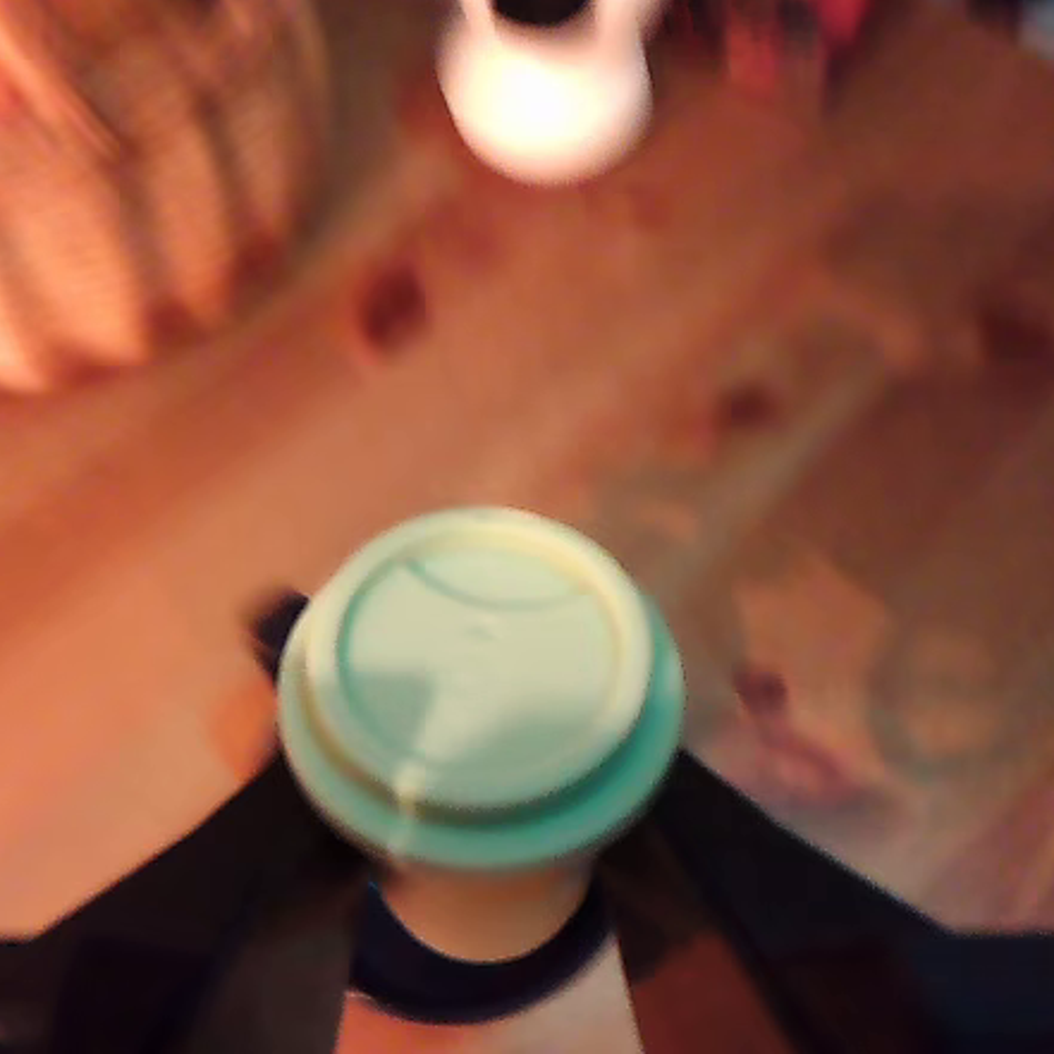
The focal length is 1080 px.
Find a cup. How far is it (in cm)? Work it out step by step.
Location: (481, 694)
Edges: (338, 572), (608, 842)
Apparent size = √((608 - 338)² + (842 - 572)²) = 382 px
Actual size ≈ 3.1 cm
Depth = focal length · actual size / apparent size = 1080 · 3.1 / 382 = 8.8 cm
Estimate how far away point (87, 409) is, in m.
0.390
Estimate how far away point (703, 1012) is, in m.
0.088
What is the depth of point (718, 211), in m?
0.433
